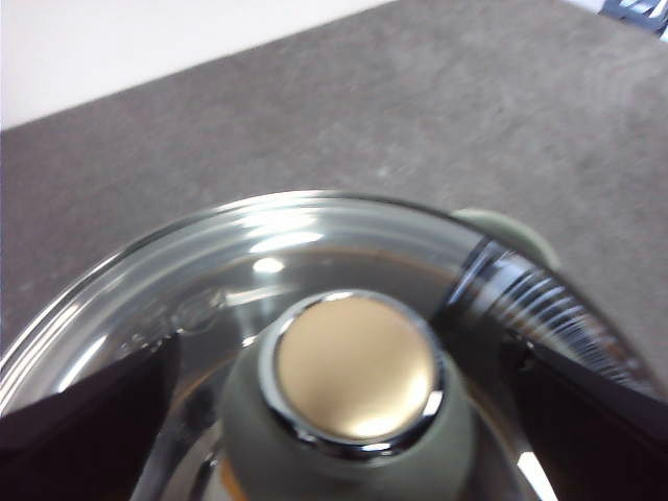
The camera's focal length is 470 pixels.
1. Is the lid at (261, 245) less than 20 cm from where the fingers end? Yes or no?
yes
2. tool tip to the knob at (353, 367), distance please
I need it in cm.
1.4 cm
